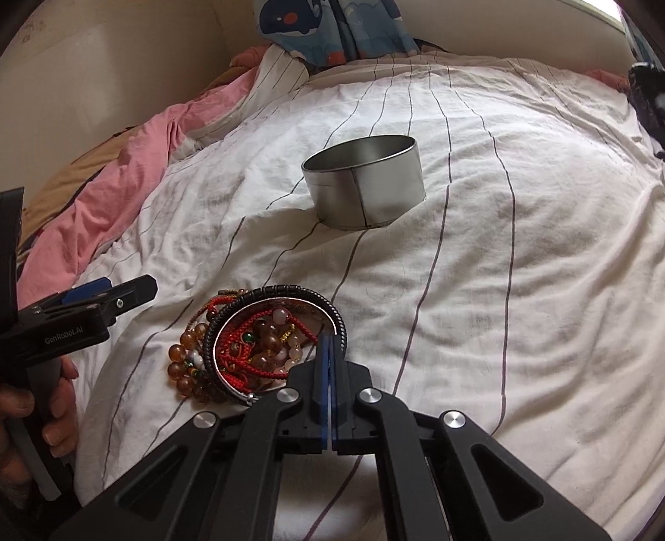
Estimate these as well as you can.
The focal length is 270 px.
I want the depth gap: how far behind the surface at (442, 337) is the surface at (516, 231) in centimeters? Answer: around 2.1 centimeters
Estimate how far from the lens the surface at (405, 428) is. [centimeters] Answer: around 6.2 centimeters
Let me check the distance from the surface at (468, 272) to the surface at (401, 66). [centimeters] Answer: around 75.8 centimeters
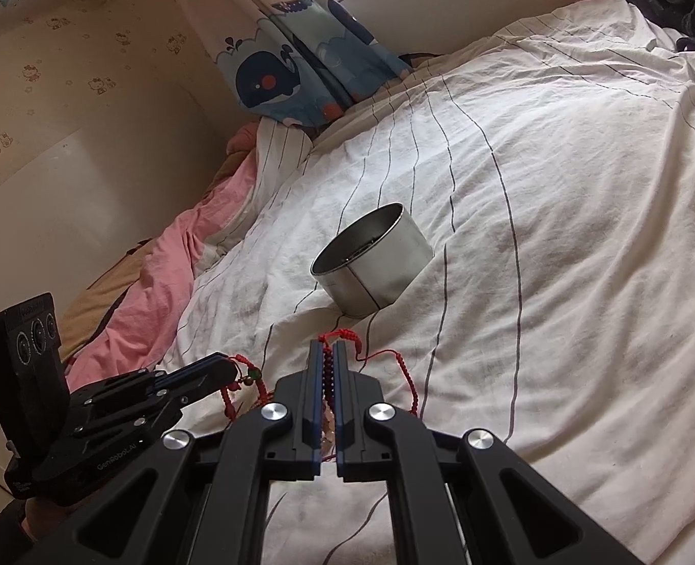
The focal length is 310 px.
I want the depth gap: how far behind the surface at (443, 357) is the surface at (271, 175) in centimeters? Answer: around 61.5 centimeters
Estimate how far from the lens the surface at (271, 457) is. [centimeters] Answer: around 6.8 centimeters
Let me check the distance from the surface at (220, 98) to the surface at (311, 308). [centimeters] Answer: around 129.7 centimeters
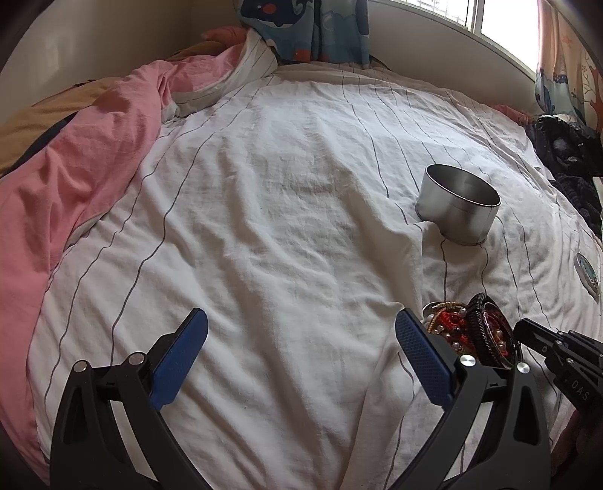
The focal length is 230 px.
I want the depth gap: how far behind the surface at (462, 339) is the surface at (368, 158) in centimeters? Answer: around 16.8 centimeters
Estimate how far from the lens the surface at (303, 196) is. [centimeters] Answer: around 21.6 centimeters
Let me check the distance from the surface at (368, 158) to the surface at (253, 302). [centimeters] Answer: around 24.4 centimeters
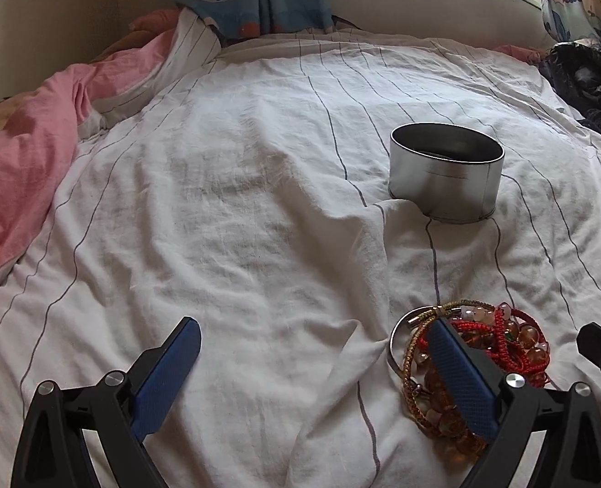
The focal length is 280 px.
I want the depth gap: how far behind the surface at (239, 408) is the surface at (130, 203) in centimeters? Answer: around 11.0 centimeters
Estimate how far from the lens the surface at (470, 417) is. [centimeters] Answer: around 6.3 centimeters
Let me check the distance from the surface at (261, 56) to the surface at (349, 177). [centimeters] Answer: around 63.3 centimeters
